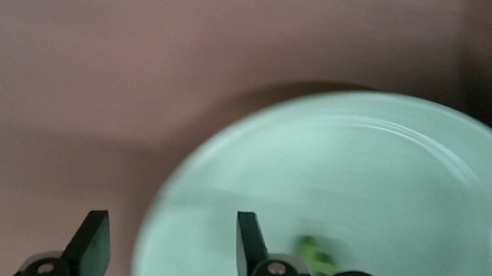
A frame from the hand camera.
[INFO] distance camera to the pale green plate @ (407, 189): 7.9 inches.
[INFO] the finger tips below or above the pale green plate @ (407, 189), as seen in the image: Below.
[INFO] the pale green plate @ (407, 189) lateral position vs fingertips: 4.5 inches right.
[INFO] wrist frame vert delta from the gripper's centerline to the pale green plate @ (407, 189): 0.4 inches up.
